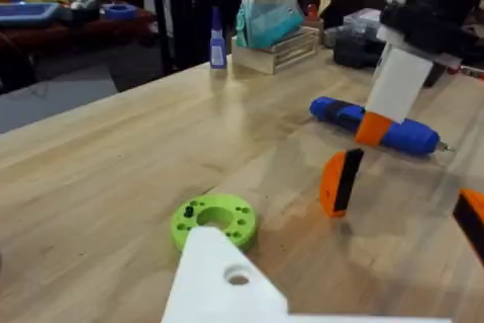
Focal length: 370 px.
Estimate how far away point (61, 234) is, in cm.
38.5
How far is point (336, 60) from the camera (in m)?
0.84
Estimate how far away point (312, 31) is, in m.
0.86
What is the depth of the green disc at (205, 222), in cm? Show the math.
True span ≈ 8.7 cm
Endpoints: (171, 222), (256, 222)
Apparent span = 256 − 171 = 85 px
Distance = focal length × true span / apparent span = 370 × 8.7 / 85 = 37.9 cm
